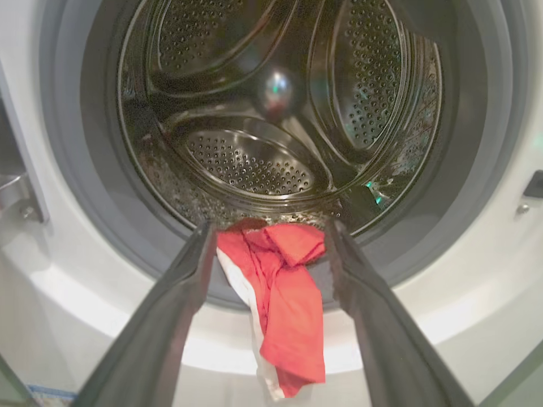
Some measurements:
Who is nearer to the camera, the spot at (30, 68) or the spot at (310, 172)? Pretty sure it's the spot at (30, 68).
For this image, is the spot at (273, 288) less than 10 centimeters away from the camera? no
which of the spot at (212, 308) and the spot at (505, 115) does the camera see from farther away The spot at (212, 308) is farther.
Camera-to-spot at (237, 265) range? About 30.0 centimeters from the camera.
So is the spot at (512, 118) further from the camera than 13 centimeters, would you say? yes
